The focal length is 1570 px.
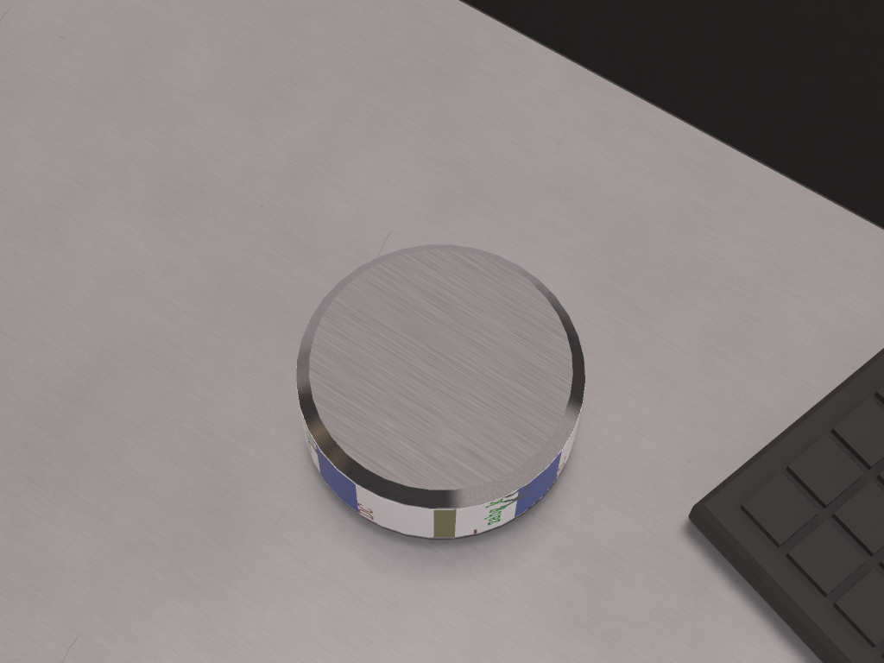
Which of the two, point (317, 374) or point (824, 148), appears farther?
point (824, 148)

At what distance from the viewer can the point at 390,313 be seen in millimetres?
466

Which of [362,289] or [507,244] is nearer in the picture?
[362,289]

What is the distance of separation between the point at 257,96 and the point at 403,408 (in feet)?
0.476

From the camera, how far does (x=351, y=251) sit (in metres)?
0.515

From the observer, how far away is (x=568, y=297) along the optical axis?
0.508 metres

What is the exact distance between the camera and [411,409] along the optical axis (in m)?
0.453

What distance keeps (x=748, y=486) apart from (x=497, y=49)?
0.182m

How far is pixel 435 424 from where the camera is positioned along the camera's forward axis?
451mm

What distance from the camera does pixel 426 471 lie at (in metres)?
0.445

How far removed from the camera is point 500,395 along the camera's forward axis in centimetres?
45.5

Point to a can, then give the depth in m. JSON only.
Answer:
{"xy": [440, 390], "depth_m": 0.455}

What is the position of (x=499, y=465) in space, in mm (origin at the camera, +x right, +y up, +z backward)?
(16, -38, -446)

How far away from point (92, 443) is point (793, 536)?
0.213 metres

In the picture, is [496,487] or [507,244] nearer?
[496,487]

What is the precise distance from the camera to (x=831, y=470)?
46.5 centimetres

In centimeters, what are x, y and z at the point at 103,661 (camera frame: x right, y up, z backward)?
(-9.8, -9.6, -45.6)

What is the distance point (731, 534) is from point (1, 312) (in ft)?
0.784
